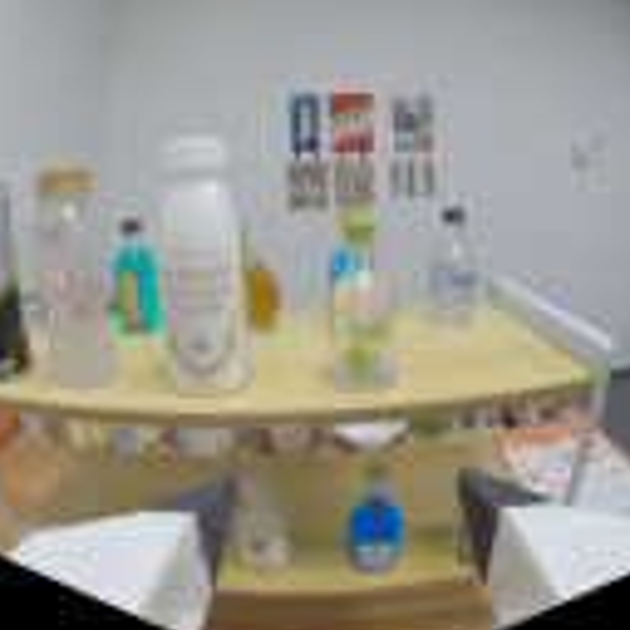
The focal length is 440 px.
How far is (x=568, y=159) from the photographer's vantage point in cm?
191.1

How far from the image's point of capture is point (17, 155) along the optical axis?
117.7 centimetres

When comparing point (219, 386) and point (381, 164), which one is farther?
point (381, 164)

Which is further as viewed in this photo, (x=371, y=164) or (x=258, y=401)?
(x=371, y=164)

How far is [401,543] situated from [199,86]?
2.088 meters

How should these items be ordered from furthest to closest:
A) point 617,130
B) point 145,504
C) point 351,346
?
point 617,130
point 145,504
point 351,346

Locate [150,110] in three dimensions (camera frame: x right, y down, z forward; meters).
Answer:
(-0.837, -0.995, 1.858)

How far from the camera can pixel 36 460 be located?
2.180ft

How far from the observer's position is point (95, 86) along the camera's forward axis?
1.672 metres

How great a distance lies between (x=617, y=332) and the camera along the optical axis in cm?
219.4

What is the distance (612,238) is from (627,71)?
106.8cm

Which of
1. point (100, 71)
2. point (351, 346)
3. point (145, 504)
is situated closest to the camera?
point (351, 346)

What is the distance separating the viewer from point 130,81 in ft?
5.940

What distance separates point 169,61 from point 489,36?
1.652m

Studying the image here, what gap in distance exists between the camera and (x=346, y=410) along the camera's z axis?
0.234 meters

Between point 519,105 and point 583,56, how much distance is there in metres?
0.599

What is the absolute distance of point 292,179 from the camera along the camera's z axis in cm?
195.8

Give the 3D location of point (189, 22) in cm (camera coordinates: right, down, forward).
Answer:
(-65.9, -145.3, 173.1)

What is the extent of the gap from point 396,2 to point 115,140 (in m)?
1.592

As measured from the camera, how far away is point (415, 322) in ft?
1.210

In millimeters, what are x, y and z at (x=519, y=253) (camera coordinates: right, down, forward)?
(1065, -306, 2055)

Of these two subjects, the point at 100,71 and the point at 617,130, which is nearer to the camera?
the point at 100,71

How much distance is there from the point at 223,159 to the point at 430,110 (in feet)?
6.417
